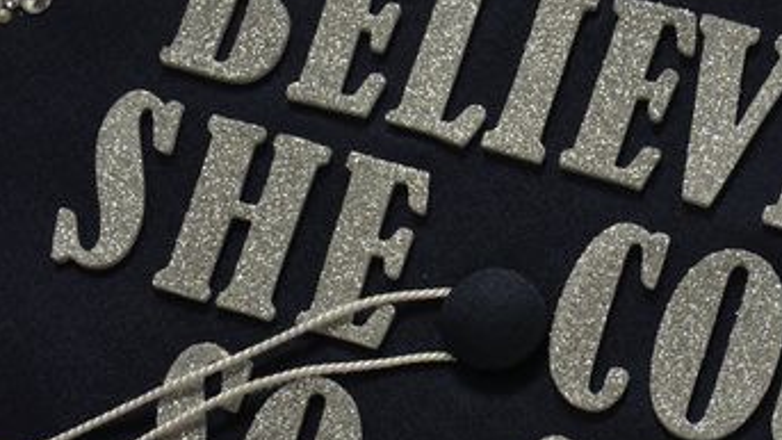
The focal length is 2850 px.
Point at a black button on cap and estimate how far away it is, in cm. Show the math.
Location: (493, 320)
Opposite edges: (441, 329), (548, 311)
Span in the image = √((548 - 441)² + (329 - 311)²) = 109 px
Physical span ≈ 2.3 cm
Depth = focal length × physical span / span in the image = 2850 × 2.3 / 109 = 60.1 cm
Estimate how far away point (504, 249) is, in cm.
62.3
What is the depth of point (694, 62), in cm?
61.9
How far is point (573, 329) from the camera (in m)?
0.616
